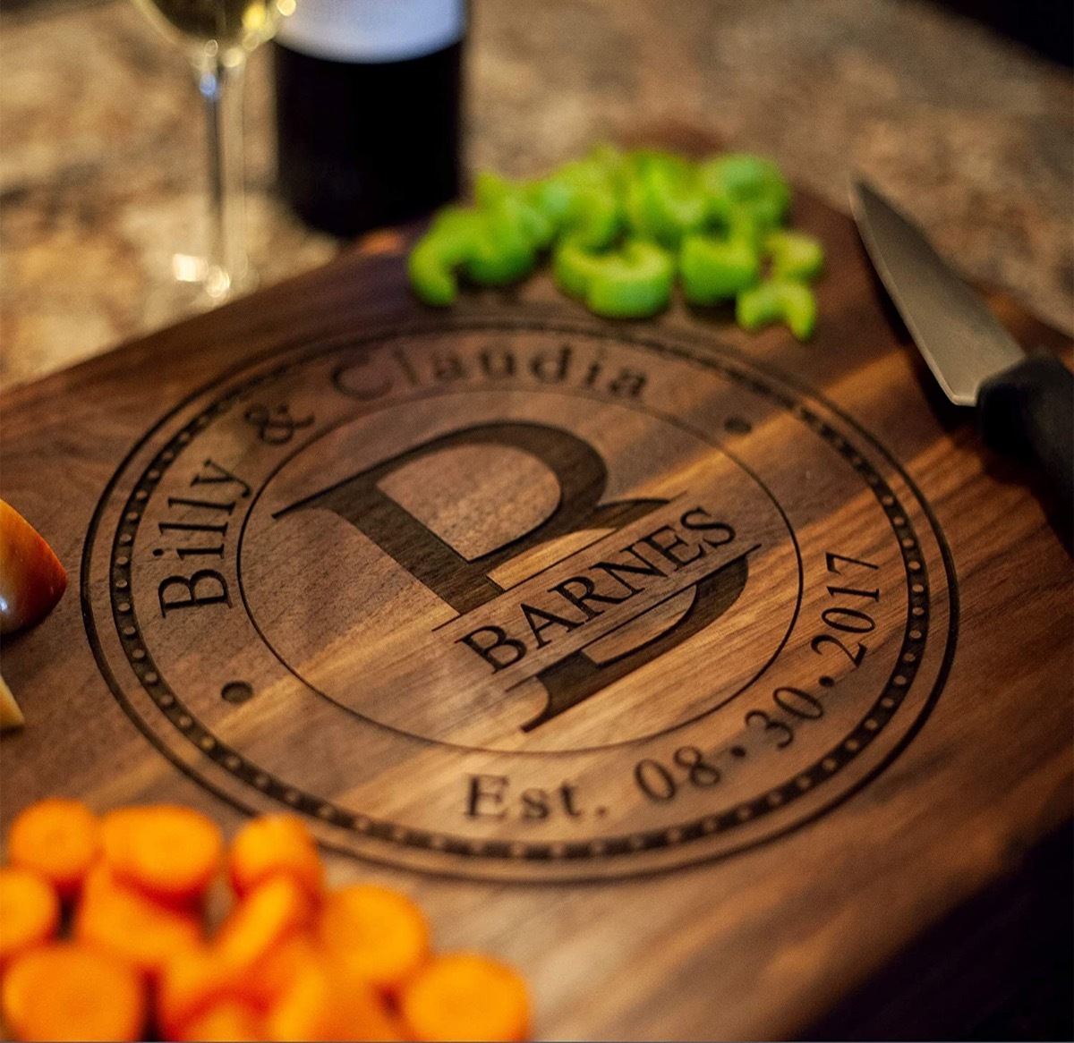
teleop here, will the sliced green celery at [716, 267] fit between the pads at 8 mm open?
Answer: no
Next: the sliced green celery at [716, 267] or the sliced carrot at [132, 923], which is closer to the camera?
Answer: sliced carrot
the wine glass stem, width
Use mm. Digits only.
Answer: 10
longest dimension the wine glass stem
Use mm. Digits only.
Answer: 75
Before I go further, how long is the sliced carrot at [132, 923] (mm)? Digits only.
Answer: 26
